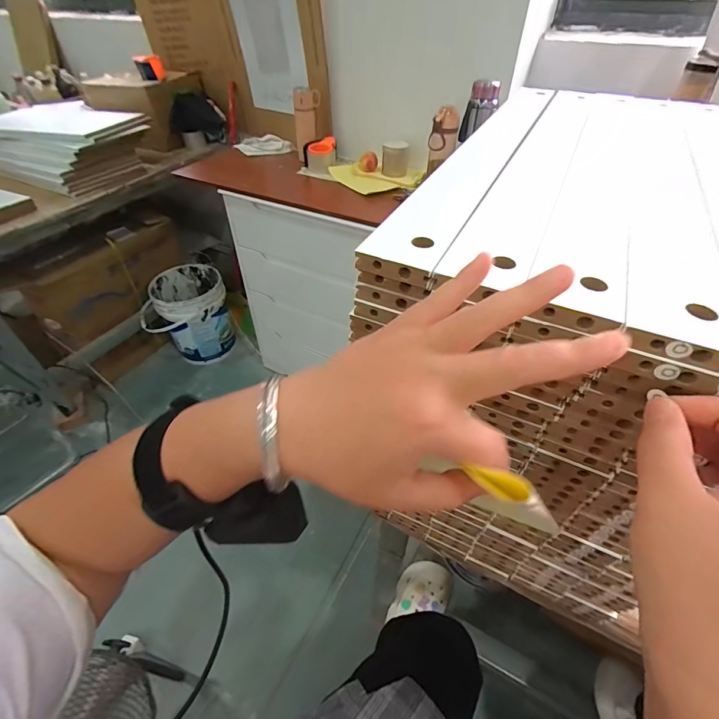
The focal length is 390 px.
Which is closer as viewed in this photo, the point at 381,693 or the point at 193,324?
the point at 381,693

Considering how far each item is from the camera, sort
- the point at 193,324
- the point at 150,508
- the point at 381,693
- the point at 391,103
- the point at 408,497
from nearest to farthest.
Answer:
the point at 408,497
the point at 150,508
the point at 381,693
the point at 391,103
the point at 193,324

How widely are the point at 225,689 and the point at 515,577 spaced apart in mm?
1029

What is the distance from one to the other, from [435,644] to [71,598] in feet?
1.56

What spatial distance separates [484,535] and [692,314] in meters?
0.30

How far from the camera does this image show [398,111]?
127.7 centimetres

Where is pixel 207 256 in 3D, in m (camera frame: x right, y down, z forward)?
(-0.791, -0.536, 2.007)

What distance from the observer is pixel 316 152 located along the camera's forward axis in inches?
48.74

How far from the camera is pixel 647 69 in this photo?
1114mm

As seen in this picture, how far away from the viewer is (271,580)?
1177 mm

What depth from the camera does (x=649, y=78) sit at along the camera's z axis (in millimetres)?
1124

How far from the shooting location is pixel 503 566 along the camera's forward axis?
1.424 ft

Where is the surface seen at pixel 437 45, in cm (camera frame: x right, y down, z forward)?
(23.5, -94.9, 116.7)

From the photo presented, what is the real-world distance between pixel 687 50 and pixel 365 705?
1624 millimetres

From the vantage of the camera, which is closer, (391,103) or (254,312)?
(391,103)

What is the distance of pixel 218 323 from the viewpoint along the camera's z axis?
5.689 ft

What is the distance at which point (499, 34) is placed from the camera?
3.815 ft

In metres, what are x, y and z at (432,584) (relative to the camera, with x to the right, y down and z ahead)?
(0.166, 0.508, 0.873)

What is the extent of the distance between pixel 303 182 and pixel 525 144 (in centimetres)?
107.6

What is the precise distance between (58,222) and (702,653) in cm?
158.3

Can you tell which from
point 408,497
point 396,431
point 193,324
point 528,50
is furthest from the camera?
point 193,324

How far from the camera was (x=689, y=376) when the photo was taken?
189 millimetres

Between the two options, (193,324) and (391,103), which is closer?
(391,103)
